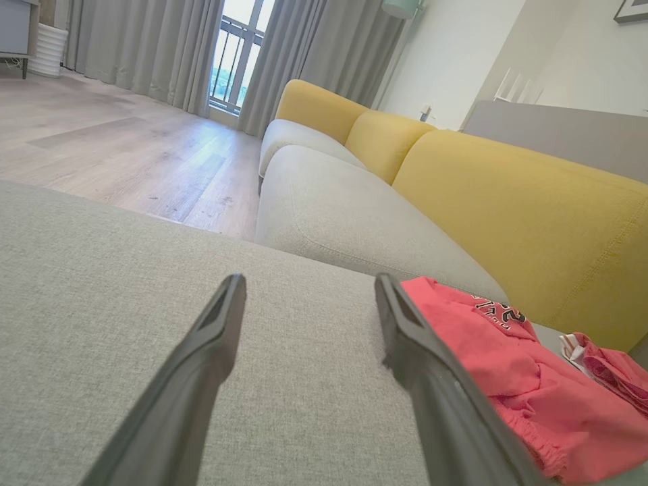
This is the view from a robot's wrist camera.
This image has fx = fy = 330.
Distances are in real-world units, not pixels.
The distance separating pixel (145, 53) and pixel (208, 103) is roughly 0.70 m.
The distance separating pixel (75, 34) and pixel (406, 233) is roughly 3.73 m.
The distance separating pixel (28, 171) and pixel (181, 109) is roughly 2.48 m.
